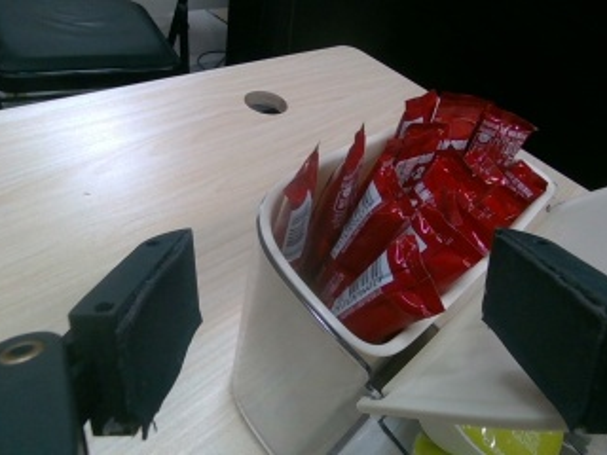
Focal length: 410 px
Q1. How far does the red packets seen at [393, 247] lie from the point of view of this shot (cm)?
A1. 13.3

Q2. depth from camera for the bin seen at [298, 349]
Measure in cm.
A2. 14.2

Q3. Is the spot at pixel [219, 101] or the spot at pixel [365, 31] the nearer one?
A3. spot at pixel [219, 101]

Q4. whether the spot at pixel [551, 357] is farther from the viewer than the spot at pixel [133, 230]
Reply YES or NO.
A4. NO

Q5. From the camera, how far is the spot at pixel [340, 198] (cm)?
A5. 15.4

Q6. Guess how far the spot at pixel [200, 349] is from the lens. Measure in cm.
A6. 24.8

